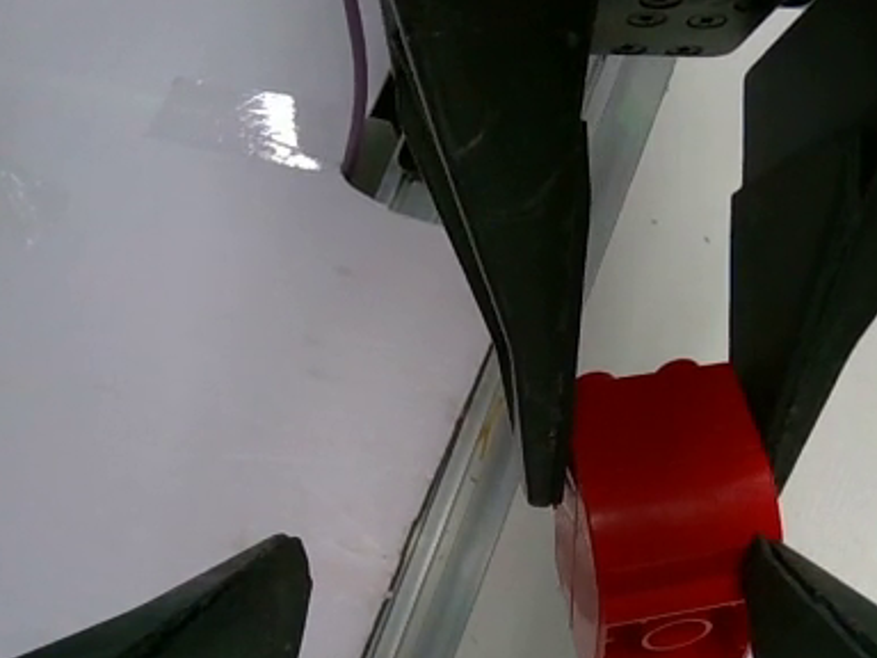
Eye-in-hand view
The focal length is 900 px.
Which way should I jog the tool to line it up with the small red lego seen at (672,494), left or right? Right.
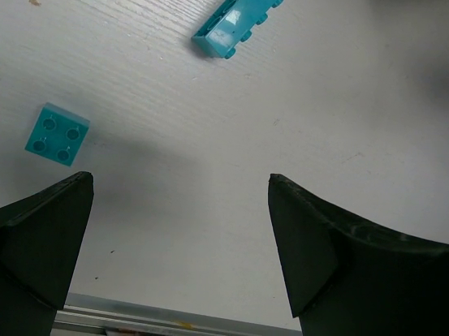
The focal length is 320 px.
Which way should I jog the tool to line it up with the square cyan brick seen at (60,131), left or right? Left.
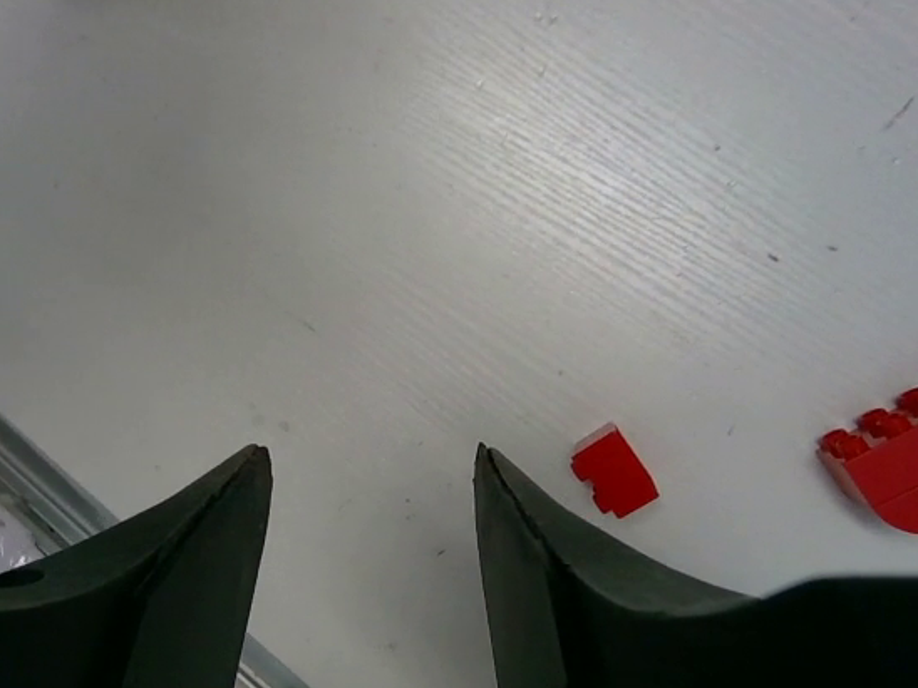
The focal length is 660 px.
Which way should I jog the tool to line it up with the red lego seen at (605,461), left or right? Right.
